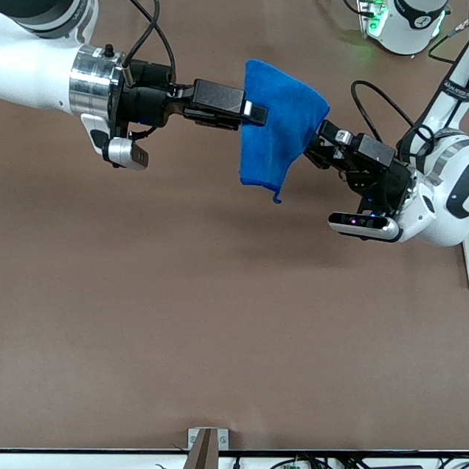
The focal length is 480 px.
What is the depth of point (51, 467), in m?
0.966
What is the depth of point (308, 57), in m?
1.299
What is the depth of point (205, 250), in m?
1.107
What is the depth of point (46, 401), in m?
1.004
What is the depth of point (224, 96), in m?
0.524
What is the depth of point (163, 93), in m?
0.547
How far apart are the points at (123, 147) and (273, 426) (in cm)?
72.1
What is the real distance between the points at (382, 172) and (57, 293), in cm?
74.8
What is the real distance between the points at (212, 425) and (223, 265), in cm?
33.3
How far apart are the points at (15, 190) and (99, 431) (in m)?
0.589
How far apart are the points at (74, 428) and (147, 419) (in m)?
0.148
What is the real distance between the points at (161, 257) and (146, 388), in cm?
28.2
